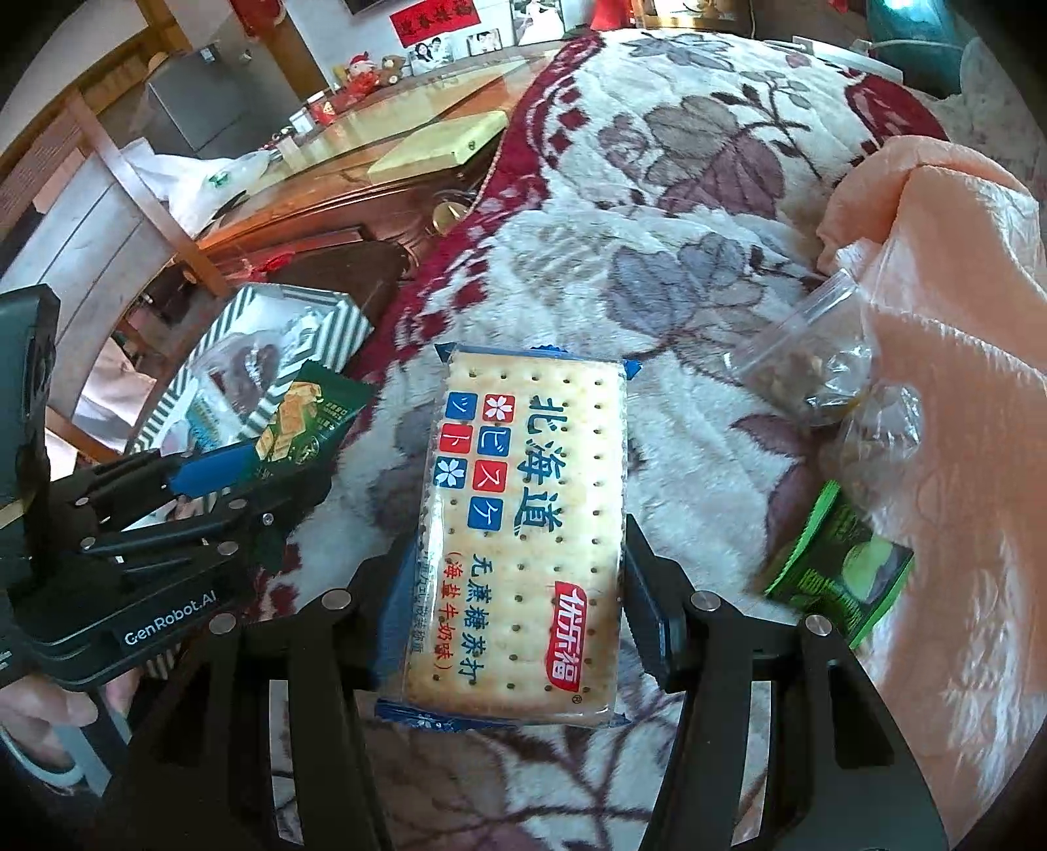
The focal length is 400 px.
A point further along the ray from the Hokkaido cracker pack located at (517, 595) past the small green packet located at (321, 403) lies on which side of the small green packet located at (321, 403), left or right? Left
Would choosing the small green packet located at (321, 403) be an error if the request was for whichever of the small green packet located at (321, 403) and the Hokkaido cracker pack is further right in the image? Yes
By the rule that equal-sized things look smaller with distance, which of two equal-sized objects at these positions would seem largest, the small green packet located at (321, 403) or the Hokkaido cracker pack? The Hokkaido cracker pack
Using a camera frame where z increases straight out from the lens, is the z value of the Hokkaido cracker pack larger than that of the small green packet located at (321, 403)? No
